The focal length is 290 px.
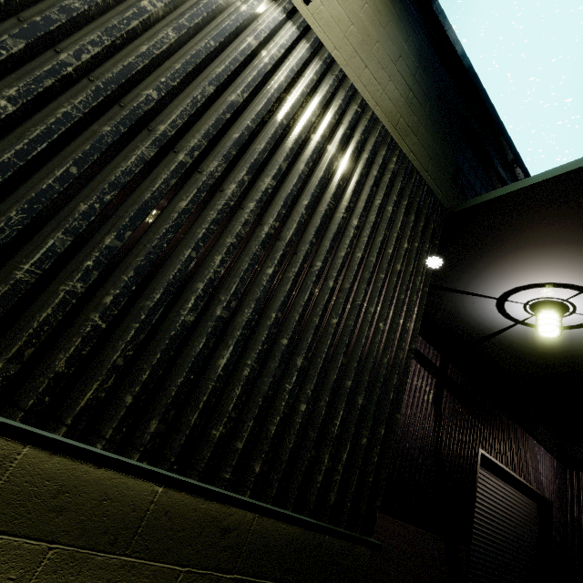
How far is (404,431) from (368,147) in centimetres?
514

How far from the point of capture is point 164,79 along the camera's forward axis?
1729mm

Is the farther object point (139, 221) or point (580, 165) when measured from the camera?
point (580, 165)

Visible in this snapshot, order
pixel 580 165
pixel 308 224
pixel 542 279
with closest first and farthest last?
pixel 308 224 → pixel 580 165 → pixel 542 279

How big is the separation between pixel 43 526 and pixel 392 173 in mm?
3486

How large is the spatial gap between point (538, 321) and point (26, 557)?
558 centimetres

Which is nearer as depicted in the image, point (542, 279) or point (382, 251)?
point (382, 251)

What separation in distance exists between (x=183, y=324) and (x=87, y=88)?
4.26 ft

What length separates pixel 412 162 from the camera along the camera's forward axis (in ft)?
10.8

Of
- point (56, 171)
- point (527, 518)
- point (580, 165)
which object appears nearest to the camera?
point (56, 171)

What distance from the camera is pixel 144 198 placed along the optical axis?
1.56 metres

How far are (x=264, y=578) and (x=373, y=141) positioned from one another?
11.4 feet

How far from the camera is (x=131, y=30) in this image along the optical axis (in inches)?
65.3

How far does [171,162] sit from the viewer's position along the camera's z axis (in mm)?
1680

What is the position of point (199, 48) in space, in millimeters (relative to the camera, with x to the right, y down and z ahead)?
(-602, -1581, 1898)

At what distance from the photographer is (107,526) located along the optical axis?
127 cm

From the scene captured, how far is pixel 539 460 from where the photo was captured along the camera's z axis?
9.14 meters

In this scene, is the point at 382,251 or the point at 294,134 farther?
the point at 382,251

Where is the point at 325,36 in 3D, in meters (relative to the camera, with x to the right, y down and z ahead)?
(0.32, -2.36, 2.70)

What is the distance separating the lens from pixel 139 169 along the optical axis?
5.16 ft

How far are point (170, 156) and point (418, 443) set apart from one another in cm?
645

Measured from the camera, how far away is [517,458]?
325 inches

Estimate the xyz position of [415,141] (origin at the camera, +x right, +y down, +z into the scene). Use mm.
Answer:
(1453, -1751, 3406)
